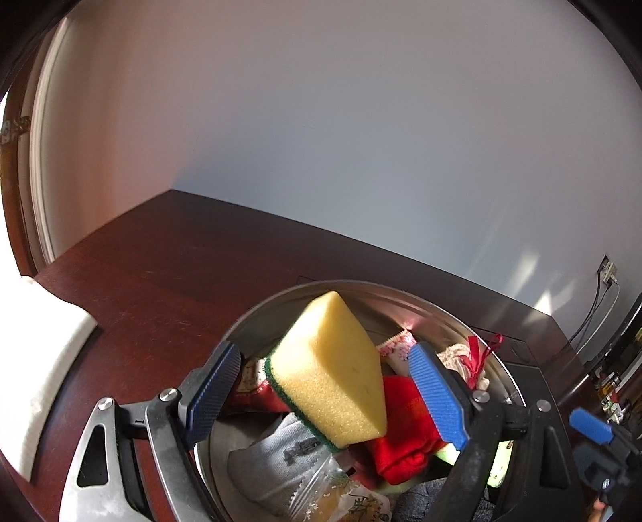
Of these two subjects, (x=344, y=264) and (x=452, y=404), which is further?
(x=344, y=264)

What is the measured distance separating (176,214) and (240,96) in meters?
0.26

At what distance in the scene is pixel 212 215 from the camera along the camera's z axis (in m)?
0.42

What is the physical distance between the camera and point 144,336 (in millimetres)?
186

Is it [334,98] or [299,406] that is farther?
[334,98]

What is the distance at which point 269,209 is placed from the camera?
485mm

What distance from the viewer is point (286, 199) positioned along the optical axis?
472mm

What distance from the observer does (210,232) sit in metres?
0.37

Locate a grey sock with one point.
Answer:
(281, 454)

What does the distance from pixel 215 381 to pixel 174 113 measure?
0.56m

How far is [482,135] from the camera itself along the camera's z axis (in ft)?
1.14

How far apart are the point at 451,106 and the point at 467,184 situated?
0.16 metres

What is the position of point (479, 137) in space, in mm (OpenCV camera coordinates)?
(305, -268, 352)

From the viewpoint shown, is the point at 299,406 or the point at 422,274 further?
the point at 422,274

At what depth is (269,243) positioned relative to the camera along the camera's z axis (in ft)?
1.29

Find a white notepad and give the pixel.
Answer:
[36, 361]

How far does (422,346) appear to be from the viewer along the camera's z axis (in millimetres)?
108

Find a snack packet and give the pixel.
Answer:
(345, 502)

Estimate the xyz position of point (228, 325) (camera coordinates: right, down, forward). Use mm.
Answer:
(-97, 50, 235)

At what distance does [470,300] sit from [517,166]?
0.31m

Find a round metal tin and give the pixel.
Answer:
(399, 295)
